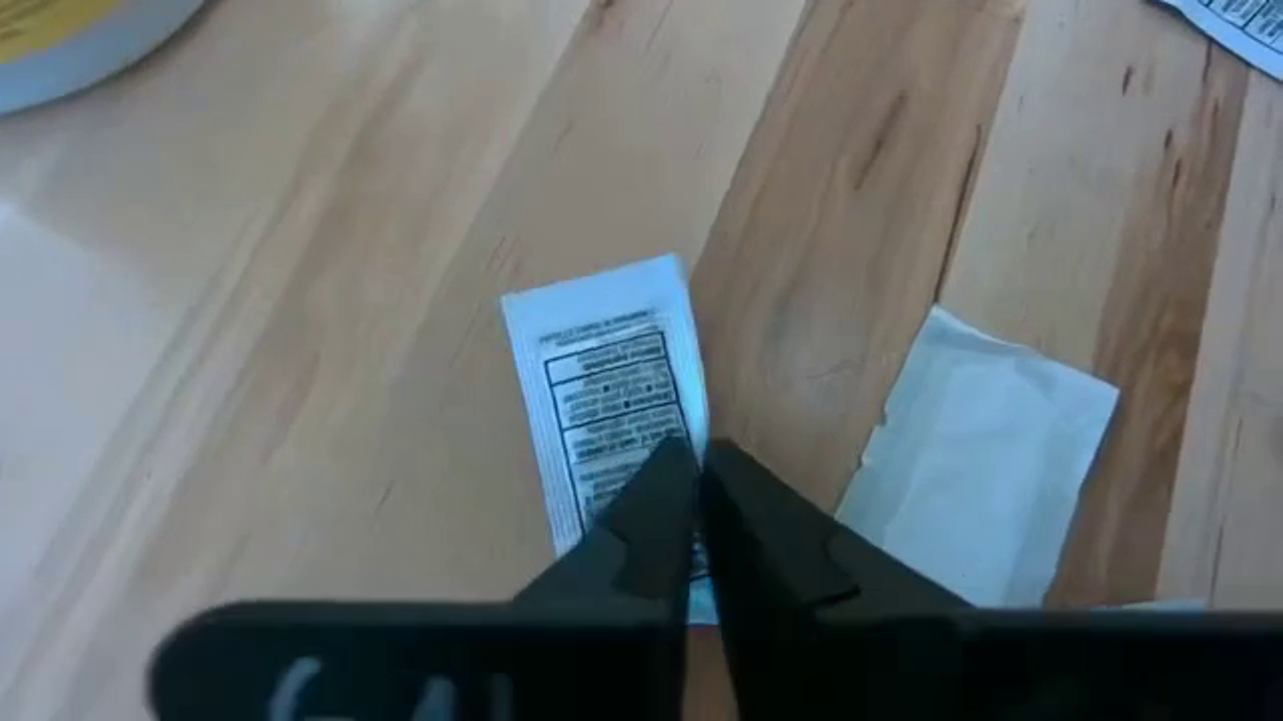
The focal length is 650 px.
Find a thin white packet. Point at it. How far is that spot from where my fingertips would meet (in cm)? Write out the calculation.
Where the fingertips would meet: pixel (706, 479), depth ≈ 11.0 cm
Thin white packet: pixel (959, 499), depth ≈ 8.9 cm
Ahead = object depth - fingertip depth = 8.9 - 11.0 = -2.1 cm
Right of the fingertips ≈ 3.3 cm
Down from the fingertips ≈ -0.1 cm
Distance = sqrt(ahead^2 + right^2 + down^2) = sqrt((-2.1)^2 + 3.3^2 + (-0.1)^2) = 3.9 cm
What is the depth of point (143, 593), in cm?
9.5
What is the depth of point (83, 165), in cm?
11.3
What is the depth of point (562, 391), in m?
0.097
